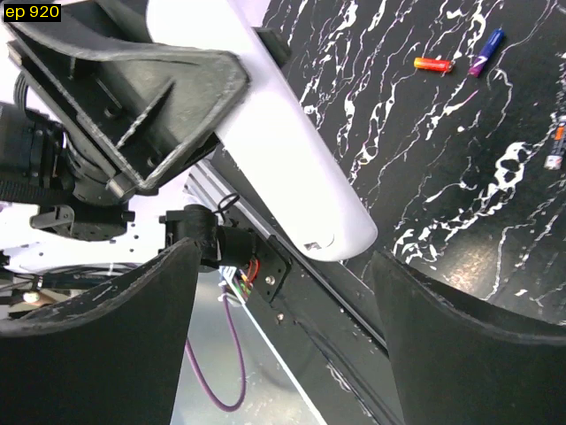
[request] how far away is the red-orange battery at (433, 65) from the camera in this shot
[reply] 36.8 cm
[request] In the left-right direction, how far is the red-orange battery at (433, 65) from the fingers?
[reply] Right: 16.1 cm
